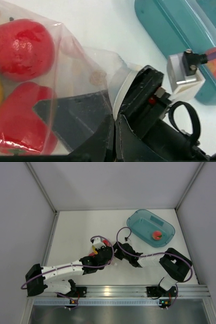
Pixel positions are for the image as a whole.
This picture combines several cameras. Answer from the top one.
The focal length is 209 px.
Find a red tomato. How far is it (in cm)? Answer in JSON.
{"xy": [20, 49], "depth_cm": 22.1}
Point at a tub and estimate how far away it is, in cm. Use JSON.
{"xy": [164, 8], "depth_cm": 36.2}
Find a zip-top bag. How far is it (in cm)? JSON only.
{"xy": [65, 66], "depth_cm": 30.0}
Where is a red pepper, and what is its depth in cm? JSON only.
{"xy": [15, 122], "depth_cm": 21.7}
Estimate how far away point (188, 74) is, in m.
0.21
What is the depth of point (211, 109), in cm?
50.1
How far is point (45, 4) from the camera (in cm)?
33.5
